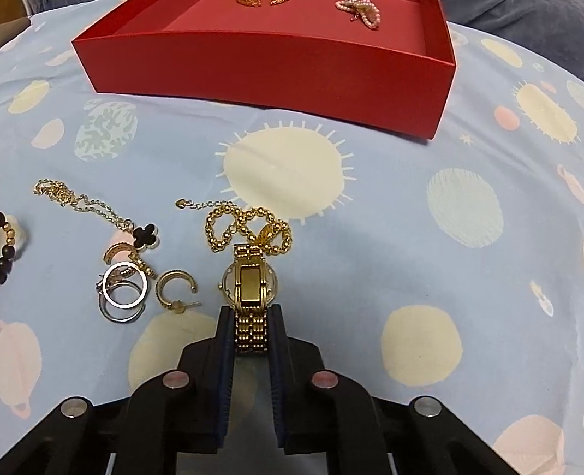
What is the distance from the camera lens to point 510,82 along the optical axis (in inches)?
8.58

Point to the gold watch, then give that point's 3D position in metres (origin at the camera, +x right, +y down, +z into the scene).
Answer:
(250, 296), at (-0.015, 0.022, 0.122)

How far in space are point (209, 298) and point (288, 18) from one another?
25.3cm

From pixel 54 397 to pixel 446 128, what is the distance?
250 mm

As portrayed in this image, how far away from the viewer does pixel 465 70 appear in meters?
0.218

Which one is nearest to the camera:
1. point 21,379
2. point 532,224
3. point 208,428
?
point 208,428

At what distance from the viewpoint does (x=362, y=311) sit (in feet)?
0.428

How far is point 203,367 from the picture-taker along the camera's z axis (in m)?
0.086

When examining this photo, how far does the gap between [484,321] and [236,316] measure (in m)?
0.105

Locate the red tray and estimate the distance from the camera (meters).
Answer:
(265,70), 0.163 meters

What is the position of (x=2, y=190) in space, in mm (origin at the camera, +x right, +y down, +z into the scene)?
(-193, -31, 162)

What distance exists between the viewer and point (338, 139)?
0.174 m

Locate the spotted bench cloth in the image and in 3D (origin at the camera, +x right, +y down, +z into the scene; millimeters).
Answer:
(413, 212), at (58, -11, 154)

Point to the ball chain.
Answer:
[243, 225]

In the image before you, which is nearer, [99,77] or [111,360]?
[111,360]

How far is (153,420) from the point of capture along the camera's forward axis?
61 mm

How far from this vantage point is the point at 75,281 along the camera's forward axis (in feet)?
0.438

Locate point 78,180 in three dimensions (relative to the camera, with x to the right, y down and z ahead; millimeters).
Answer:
(-122, -33, 164)

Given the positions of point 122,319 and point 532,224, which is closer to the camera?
point 122,319

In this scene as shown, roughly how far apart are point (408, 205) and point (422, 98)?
54 mm

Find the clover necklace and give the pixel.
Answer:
(98, 207)

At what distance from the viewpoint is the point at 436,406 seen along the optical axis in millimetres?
71
